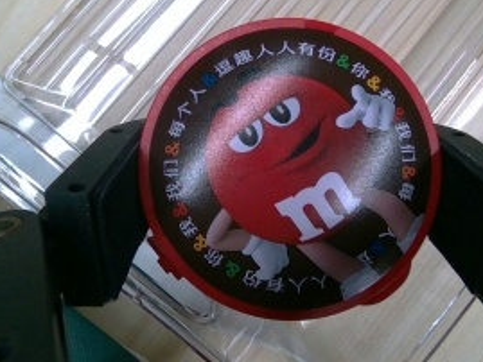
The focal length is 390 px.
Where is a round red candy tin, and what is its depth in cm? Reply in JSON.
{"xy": [289, 147], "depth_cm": 8.2}
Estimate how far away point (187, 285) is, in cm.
15.4
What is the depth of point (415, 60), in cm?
17.0
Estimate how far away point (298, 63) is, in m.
0.08
